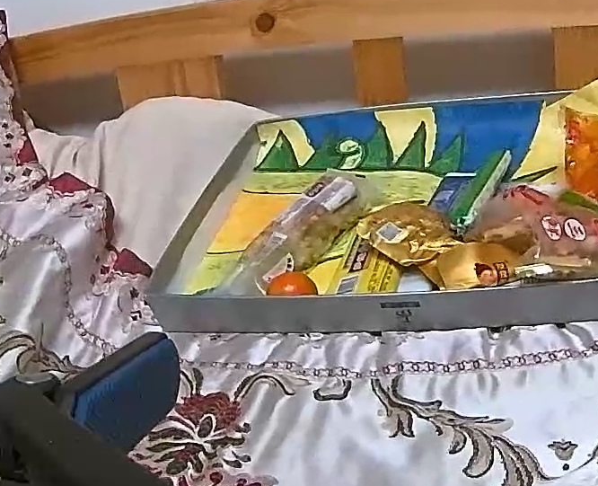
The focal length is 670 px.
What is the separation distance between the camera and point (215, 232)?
0.557m

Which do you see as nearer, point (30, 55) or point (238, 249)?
point (238, 249)

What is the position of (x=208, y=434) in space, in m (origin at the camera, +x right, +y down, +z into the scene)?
(-0.052, 0.106, 0.361)

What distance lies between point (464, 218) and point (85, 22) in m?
0.546

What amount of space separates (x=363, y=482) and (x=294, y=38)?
44.5 cm

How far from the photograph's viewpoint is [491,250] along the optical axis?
0.397 m

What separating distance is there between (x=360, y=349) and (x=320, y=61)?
0.334 metres

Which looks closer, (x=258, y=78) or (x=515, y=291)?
(x=515, y=291)

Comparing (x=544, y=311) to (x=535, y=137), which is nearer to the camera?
(x=544, y=311)

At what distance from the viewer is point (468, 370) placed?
36.2 cm

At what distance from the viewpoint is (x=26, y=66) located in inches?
28.31

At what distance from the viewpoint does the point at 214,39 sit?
64.6 centimetres

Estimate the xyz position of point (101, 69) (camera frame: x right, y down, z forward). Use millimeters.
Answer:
(-220, -183, 695)

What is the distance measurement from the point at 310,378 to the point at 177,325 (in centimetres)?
12.3

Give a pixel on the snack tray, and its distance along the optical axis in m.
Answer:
[415,315], 0.399 m

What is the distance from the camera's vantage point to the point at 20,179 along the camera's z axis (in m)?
0.588

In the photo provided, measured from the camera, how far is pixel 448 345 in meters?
0.386

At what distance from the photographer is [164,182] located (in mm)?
585
